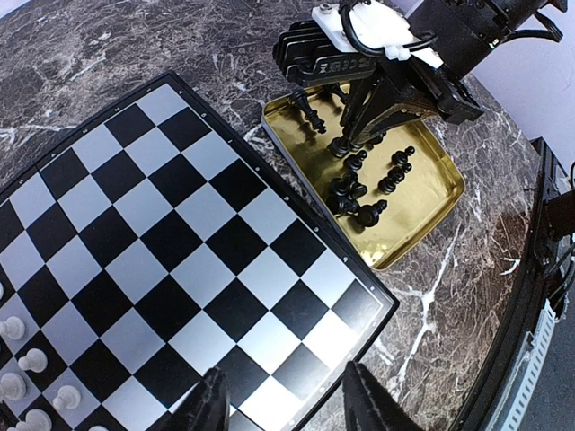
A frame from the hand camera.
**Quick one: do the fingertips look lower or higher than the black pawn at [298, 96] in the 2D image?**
lower

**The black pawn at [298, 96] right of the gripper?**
yep

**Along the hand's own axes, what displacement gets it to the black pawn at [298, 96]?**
0.01 m right, 0.08 m up, 0.22 m forward

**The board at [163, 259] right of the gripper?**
nope

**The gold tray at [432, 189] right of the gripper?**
yep

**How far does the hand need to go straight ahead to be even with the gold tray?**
0.22 m

